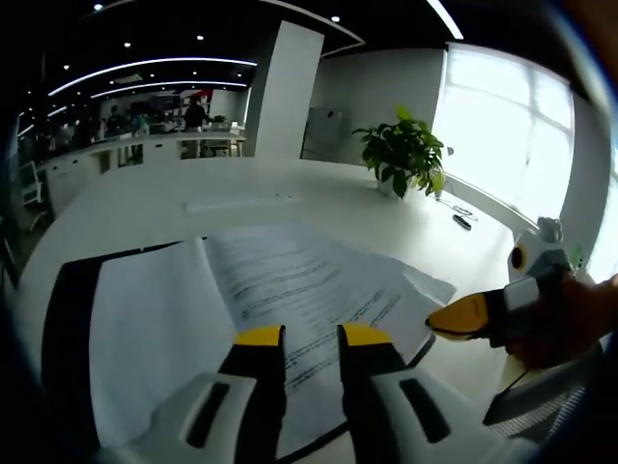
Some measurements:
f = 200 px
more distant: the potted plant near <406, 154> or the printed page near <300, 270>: The potted plant.
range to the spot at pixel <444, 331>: 120 millimeters.
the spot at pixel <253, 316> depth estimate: 186 millimeters.
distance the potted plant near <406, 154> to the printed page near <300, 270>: 609 millimeters.
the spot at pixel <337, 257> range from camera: 314 millimeters.
